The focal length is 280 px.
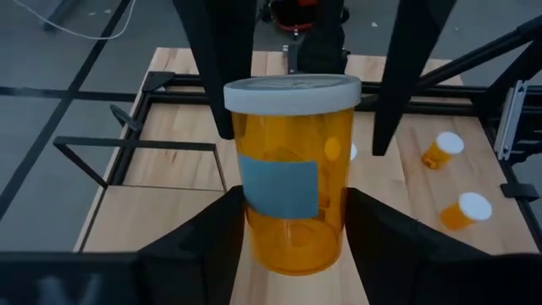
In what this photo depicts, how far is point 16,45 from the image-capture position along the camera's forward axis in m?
1.961

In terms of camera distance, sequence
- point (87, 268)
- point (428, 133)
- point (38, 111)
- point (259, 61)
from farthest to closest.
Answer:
point (38, 111) > point (259, 61) > point (428, 133) > point (87, 268)

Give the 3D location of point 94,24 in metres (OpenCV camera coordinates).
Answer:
(-1.372, -1.003, 2.088)

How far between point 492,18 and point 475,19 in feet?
0.478

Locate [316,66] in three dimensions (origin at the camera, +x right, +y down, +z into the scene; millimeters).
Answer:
(85, -174, 537)

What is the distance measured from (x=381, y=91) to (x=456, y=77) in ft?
2.350

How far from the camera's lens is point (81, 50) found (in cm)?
194.4

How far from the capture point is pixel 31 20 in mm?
2108

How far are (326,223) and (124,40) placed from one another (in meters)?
2.376

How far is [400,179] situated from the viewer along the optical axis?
0.515m

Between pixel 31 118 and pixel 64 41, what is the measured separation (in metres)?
0.710

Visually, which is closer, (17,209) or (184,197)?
(184,197)

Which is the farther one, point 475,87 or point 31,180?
point 31,180

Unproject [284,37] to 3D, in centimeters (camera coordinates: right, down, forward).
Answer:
(8.9, -85.8, 199.6)

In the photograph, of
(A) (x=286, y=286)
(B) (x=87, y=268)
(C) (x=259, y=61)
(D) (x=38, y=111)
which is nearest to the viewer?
(B) (x=87, y=268)

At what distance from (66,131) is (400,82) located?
1.957 metres

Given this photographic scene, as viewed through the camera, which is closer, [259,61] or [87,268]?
[87,268]

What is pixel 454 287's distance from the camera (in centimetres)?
5.1

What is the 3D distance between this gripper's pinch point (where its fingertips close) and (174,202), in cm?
37.2

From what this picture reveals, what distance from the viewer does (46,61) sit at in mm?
1883

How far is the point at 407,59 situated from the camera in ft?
0.237

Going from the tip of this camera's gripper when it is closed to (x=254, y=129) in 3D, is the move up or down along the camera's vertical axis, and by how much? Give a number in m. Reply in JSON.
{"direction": "up", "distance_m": 0.027}

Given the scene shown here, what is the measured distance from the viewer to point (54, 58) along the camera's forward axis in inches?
74.75

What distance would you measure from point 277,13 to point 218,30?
2187 mm

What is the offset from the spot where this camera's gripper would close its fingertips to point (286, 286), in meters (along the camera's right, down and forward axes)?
(0.011, 0.181, 0.306)

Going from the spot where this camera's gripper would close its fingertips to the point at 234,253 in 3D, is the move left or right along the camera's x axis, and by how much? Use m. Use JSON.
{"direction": "left", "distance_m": 0.022}

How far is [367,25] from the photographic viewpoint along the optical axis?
7.026ft
